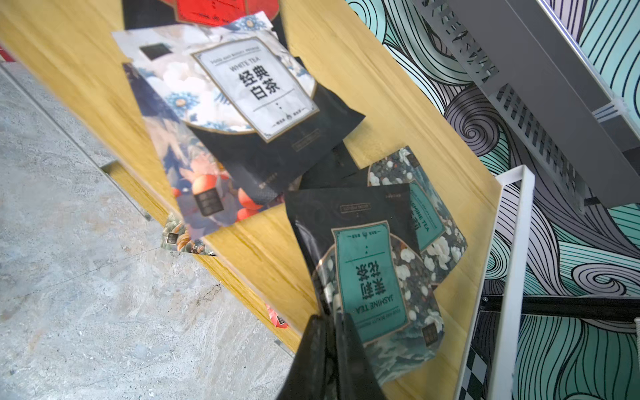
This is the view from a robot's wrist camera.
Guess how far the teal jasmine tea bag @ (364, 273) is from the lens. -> About 4.4 inches.
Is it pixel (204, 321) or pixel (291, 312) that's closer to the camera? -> Pixel (291, 312), by the look of it.
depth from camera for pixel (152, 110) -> Maybe 3.6 inches.
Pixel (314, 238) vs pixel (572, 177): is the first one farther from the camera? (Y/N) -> N.
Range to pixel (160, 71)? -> Estimated at 3.8 inches.
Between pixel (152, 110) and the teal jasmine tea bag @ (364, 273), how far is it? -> ~4.5 inches
